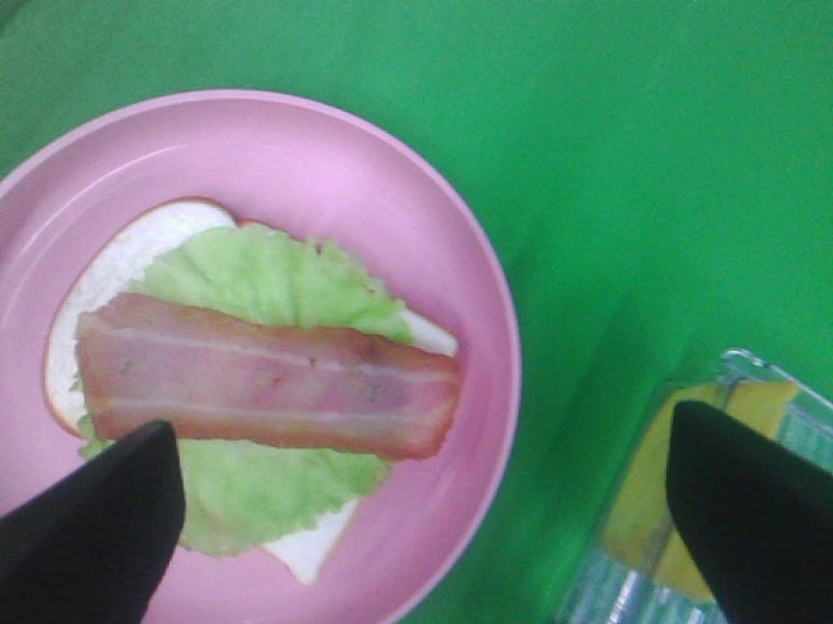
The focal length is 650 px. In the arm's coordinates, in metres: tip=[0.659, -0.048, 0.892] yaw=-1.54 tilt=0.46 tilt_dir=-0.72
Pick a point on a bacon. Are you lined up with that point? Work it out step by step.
Bacon: at (227, 377)
Spot straight below the gripper: (298, 362)
Error right in the picture ≈ -0.024 m
Error up in the picture ≈ -0.004 m
Picture right, in the arm's axes = (cos(yaw), sin(yaw)) = (cos(-1.54), sin(-1.54)) = (0.031, -1.000)
Picture up, in the arm's axes = (-sin(yaw), cos(yaw)) = (1.000, 0.031)
Move = error right × picture right + error up × picture up = -0.024 × (0.031, -1.000) + (-0.004) × (1.000, 0.031) = (-0.005, 0.024) m
Goal = tip + move = (0.659, -0.048) + (-0.005, 0.024) = (0.654, -0.024) m
Length of the move = √((-0.005)² + 0.024²) = 0.025 m
Lined up (within 0.02 m)? 0.025 ≥ 0.02, so no
